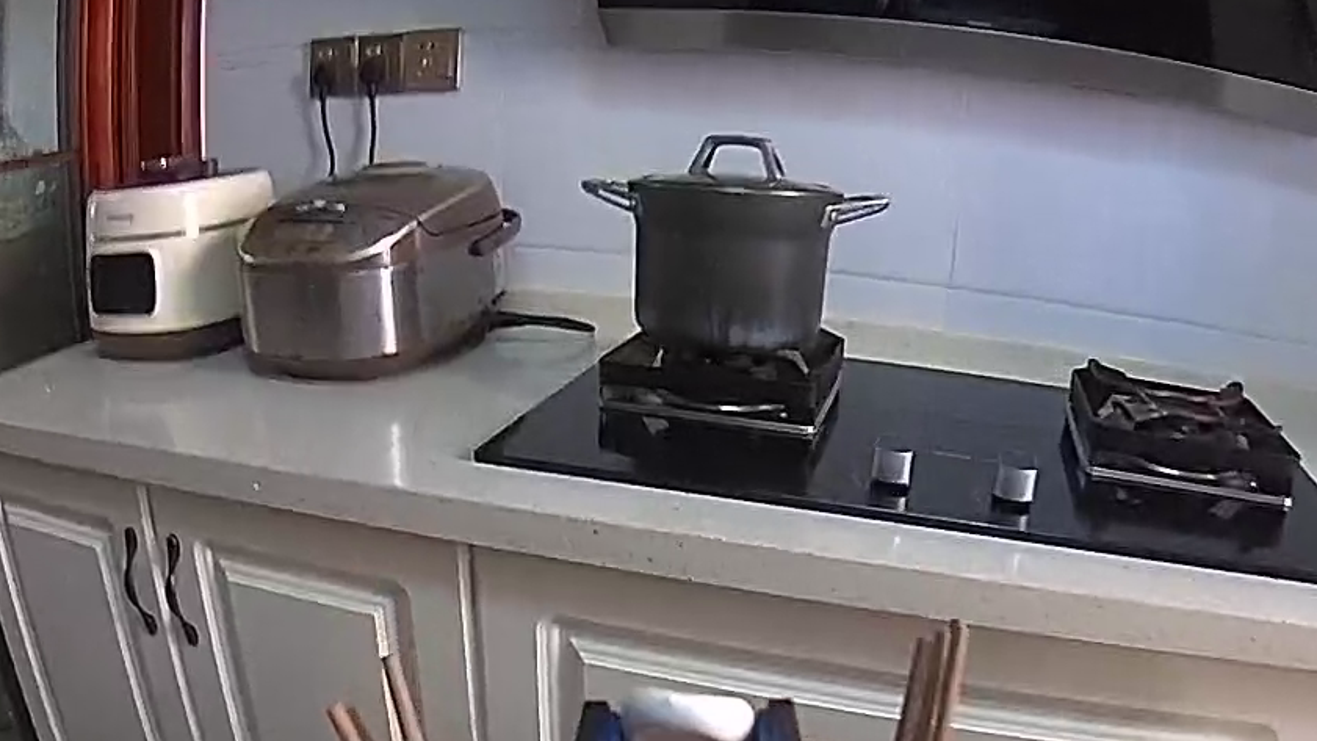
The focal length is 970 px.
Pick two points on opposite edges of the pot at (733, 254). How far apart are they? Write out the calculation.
True size ≈ 25.6 cm
Edge pixels: (634, 284), (882, 197)
Apparent size = √((882 - 634)² + (284 - 197)²) = 263 px
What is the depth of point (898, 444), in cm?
77.0
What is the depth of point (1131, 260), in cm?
108.1
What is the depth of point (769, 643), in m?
0.74
